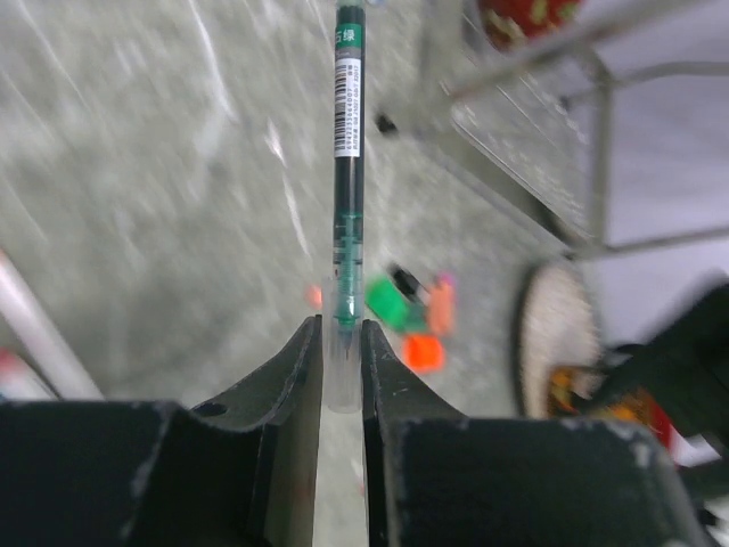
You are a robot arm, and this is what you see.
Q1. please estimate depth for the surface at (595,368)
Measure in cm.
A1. I'd estimate 50.2 cm.

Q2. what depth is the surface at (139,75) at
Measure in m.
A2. Somewhere near 0.237 m.

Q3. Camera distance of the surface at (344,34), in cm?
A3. Maybe 13.7 cm.

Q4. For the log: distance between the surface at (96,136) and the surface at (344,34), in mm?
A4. Close to 151 mm.

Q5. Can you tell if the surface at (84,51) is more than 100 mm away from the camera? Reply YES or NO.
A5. YES.

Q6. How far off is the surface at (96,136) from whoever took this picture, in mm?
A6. 219 mm, roughly.

